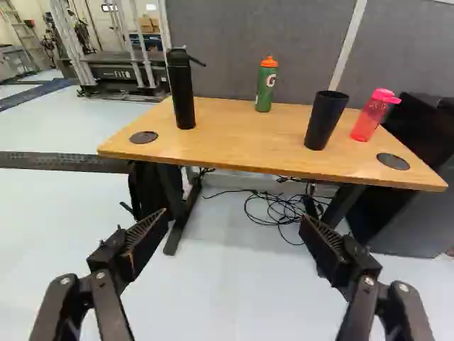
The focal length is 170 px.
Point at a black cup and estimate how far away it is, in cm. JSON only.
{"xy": [330, 103], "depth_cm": 45.3}
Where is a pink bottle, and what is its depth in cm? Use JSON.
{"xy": [374, 110], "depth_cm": 54.9}
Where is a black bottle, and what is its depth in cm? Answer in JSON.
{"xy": [179, 67], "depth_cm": 50.1}
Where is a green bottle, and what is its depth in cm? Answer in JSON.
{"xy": [268, 65], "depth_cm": 68.7}
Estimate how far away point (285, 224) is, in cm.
116.8
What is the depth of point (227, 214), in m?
1.218
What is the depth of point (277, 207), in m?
1.280
